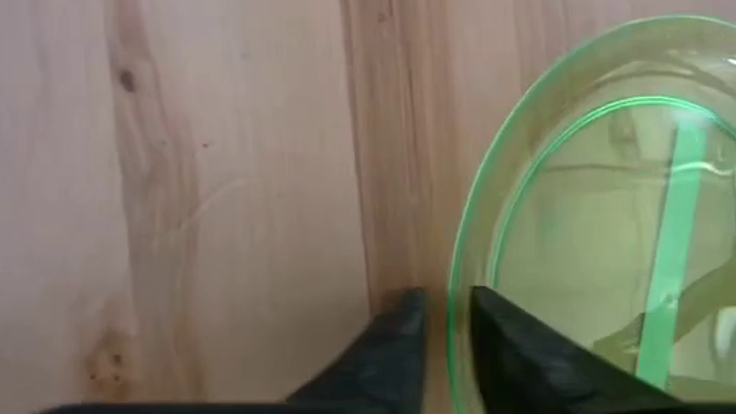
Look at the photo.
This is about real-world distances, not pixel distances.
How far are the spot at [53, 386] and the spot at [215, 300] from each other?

3.1 centimetres

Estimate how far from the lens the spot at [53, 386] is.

8.6 centimetres

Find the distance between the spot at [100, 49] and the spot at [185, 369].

6.3 centimetres

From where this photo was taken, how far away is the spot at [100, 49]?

9.1 centimetres

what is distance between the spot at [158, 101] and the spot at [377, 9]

5.1 centimetres

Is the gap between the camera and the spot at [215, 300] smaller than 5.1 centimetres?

no

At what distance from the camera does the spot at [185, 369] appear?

9.2 centimetres

